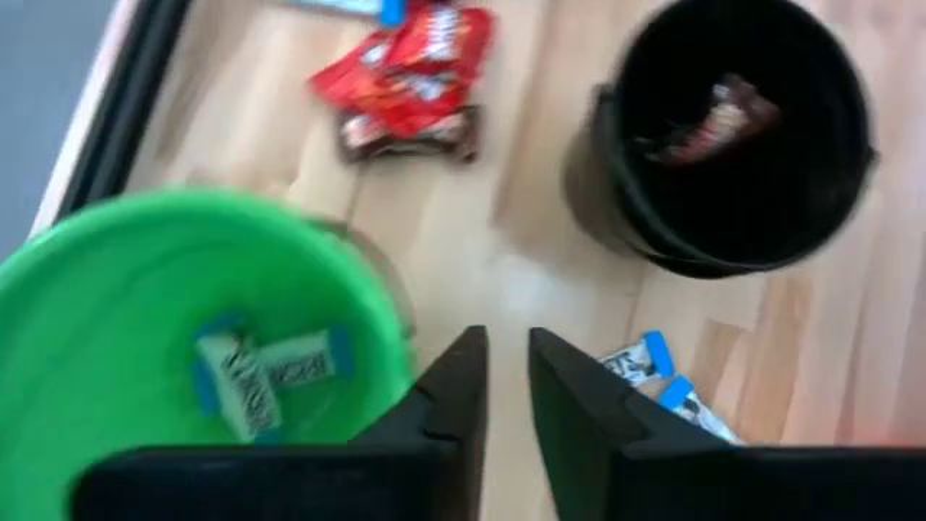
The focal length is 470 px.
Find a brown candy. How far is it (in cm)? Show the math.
Position in the image: (449, 138)
Opposite edges: (339, 134), (479, 134)
Apparent span = 479 - 339 = 140 px
True span: about 9.2 cm
Distance from the camera = focal length * true span / apparent span = 470 * 9.2 / 140 = 30.9 cm
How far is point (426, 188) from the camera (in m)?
0.322
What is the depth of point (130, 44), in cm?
28.3
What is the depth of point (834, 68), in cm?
24.9
